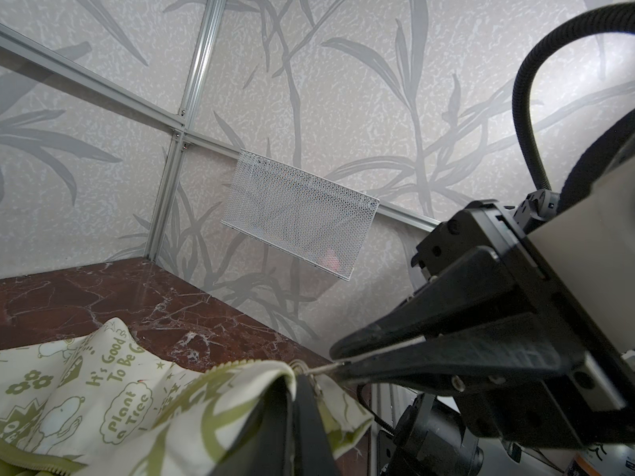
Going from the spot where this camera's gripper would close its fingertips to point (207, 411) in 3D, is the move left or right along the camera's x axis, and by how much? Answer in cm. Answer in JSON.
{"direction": "left", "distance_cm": 2.1}

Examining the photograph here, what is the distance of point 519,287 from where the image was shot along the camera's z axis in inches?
4.66

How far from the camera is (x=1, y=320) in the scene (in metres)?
0.368

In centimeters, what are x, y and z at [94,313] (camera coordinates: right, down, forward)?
(-42.1, 13.3, 46.5)

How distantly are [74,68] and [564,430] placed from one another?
73.6 centimetres

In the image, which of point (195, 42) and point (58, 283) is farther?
point (195, 42)

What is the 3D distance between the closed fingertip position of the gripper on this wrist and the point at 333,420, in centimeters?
3.2

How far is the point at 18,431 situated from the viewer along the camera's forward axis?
0.228m

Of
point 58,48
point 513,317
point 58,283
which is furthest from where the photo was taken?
point 58,283

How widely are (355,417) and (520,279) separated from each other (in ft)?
0.288

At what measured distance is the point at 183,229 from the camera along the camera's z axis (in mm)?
803

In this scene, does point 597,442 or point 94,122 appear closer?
point 597,442

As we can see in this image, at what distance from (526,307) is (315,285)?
0.628 m

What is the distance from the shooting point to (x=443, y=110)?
64.5cm

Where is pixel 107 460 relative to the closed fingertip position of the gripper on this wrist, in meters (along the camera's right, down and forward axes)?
(-0.051, 0.009, -0.023)

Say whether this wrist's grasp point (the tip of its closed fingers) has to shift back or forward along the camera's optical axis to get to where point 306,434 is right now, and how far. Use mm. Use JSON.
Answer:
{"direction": "back", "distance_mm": 27}

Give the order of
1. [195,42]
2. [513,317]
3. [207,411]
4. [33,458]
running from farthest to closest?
[195,42] > [33,458] > [513,317] > [207,411]

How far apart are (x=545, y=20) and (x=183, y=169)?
3.052 ft

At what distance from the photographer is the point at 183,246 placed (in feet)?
2.643

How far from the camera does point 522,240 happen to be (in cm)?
13.5

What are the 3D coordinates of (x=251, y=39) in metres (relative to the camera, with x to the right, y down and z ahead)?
(-0.187, -0.518, 0.728)

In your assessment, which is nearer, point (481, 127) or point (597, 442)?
point (597, 442)

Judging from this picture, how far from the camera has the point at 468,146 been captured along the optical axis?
0.638 metres

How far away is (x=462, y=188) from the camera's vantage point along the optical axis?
25.40 inches

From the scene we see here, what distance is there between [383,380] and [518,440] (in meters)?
0.074

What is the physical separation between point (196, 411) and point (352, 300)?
2.166ft

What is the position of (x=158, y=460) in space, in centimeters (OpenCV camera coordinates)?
(-4.2, 5.4, 6.6)
